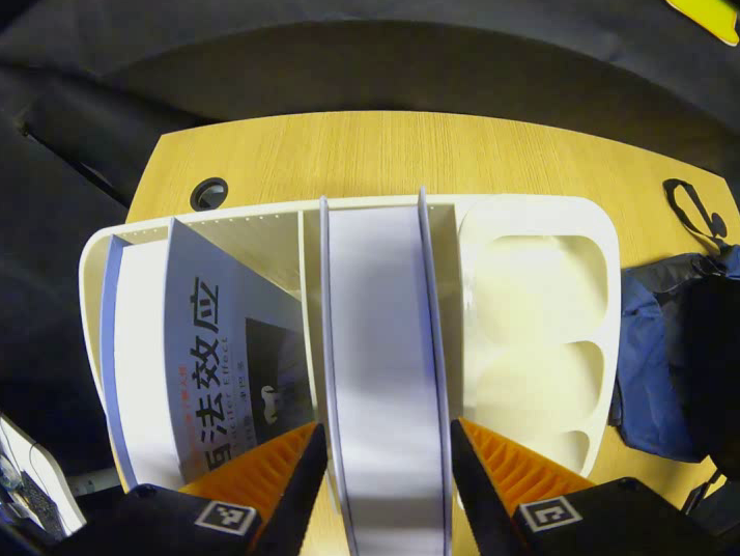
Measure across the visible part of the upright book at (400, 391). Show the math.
Real size ≈ 4.4 cm
Endpoints: (325, 395), (445, 390)
Size in the image = √((445 − 325)² + (395 − 390)²) = 120 px
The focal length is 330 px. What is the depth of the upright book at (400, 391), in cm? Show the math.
Depth = focal length × real size ÷ size in the image = 330 × 4.4 ÷ 120 = 12.1 cm
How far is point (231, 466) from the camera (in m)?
0.094
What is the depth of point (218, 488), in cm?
7.9
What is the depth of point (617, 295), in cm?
16.5
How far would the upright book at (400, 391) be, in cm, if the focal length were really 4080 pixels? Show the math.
Depth = focal length × real size ÷ size in the image = 4080 × 4.4 ÷ 120 = 149.6 cm
